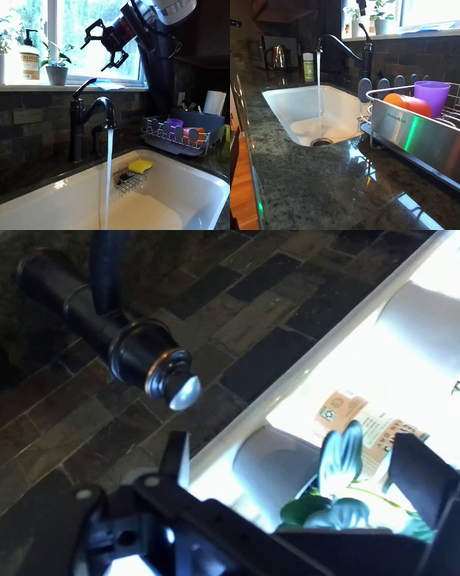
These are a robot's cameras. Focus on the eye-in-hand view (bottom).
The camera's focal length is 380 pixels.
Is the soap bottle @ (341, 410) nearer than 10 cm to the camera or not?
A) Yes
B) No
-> B
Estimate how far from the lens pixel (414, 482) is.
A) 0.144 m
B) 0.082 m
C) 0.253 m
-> A
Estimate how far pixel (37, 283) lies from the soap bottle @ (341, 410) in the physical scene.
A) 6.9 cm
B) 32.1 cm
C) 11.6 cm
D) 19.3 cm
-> B
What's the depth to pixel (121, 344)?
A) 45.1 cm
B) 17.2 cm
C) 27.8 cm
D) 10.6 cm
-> C
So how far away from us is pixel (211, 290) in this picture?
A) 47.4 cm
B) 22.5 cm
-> A
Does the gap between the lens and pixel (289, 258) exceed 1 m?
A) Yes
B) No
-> B
